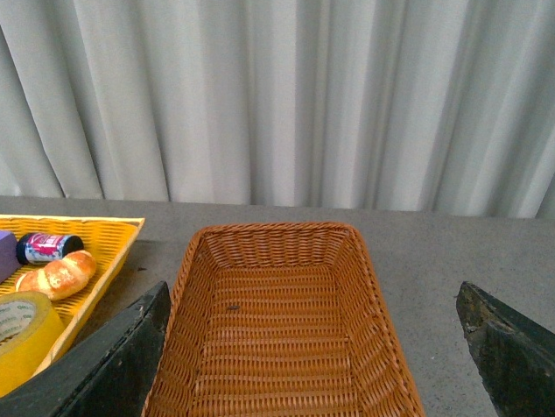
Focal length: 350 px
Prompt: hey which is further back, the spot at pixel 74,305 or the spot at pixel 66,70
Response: the spot at pixel 66,70

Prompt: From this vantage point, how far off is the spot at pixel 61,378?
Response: 6.3 cm

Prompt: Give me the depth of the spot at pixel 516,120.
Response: 59.7 cm

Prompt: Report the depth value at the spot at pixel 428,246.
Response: 58.9 cm

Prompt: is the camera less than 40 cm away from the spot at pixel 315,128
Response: no

